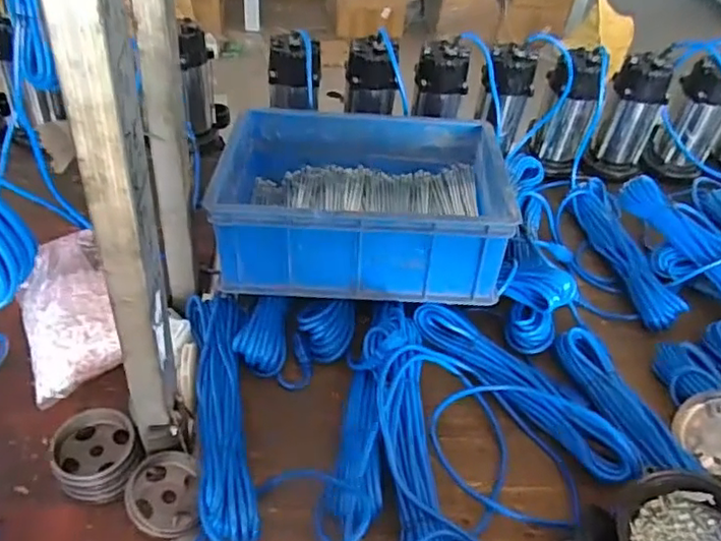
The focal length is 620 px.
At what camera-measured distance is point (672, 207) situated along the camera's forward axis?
1047 mm

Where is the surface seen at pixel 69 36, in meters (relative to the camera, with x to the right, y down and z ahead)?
(-0.182, -0.147, 0.388)

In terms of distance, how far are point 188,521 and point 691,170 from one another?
3.737ft

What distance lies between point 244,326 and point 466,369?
303 mm

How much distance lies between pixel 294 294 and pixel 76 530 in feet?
1.248

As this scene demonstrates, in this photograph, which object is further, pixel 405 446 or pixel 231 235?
pixel 231 235

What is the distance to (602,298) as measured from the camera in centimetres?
102.4

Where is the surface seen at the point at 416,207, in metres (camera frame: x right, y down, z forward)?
(0.090, -0.100, 0.997)

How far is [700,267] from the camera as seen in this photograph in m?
0.997

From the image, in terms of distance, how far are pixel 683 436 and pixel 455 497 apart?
1.128ft

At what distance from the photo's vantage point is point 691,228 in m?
1.034

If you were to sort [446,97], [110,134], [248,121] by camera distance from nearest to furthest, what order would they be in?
[110,134] → [248,121] → [446,97]

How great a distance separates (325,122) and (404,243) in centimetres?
31.9

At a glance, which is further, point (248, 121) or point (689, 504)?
point (248, 121)

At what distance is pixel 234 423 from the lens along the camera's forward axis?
724mm

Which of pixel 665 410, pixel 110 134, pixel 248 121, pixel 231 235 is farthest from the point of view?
pixel 248 121

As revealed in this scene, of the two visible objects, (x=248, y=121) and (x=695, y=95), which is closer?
(x=248, y=121)

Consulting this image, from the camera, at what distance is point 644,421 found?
31.07 inches

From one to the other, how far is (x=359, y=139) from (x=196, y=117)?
363 mm

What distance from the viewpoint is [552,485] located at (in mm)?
749

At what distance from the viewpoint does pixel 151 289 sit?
56.2 centimetres

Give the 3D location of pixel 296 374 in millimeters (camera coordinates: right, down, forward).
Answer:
(-87, 142, 843)

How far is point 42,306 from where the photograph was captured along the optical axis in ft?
2.807
